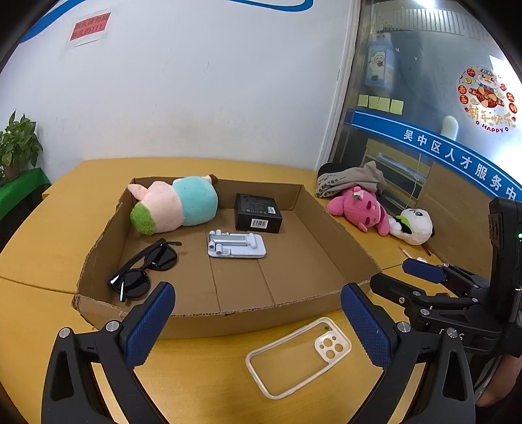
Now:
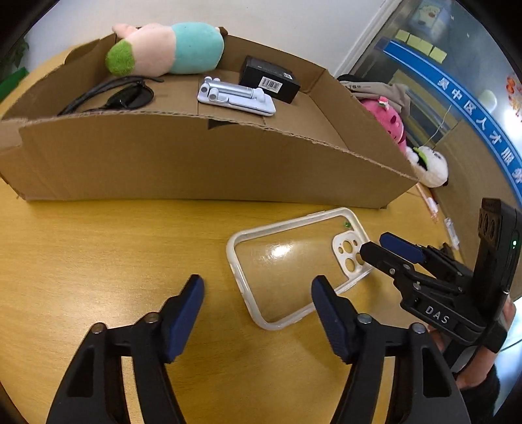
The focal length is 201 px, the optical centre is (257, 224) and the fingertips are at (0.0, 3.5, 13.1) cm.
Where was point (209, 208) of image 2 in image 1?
[231, 339]
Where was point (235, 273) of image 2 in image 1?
[251, 373]
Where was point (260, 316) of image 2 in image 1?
[268, 393]
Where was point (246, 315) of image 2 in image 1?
[259, 394]
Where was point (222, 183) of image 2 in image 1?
[237, 328]
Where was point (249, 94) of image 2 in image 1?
[244, 242]
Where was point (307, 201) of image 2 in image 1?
[296, 320]
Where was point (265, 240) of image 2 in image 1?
[269, 351]
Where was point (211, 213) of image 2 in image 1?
[233, 342]
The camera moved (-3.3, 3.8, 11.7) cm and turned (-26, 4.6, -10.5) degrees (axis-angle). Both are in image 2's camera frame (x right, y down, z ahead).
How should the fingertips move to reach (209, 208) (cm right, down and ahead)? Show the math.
Match in image 1: (231, 339)
Lens distortion: too large to triangulate
Depth: about 15.5 cm
Right of the camera = (x - centre x) * depth / focal length = (209 - 257) * 15.5 / 201 = -3.7 cm
Down from the camera = (y - centre y) * depth / focal length = (208 - 224) * 15.5 / 201 = -1.2 cm
Offset = (right, down, depth) - fingertips = (-3.7, -1.2, 15.5) - (0.0, 3.5, 13.1) = (-3.7, -4.7, 2.4) cm
Between the fingers? no
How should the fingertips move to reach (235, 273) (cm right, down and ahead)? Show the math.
Match in image 1: (251, 373)
Lens distortion: too large to triangulate
Depth: about 13.1 cm
Right of the camera = (x - centre x) * depth / focal length = (235 - 257) * 13.1 / 201 = -1.4 cm
Down from the camera = (y - centre y) * depth / focal length = (273 - 224) * 13.1 / 201 = 3.2 cm
Offset = (right, down, depth) - fingertips = (-1.4, 3.2, 13.1) - (0.0, 3.5, 13.1) = (-1.4, -0.3, 0.0) cm
Between the fingers? yes
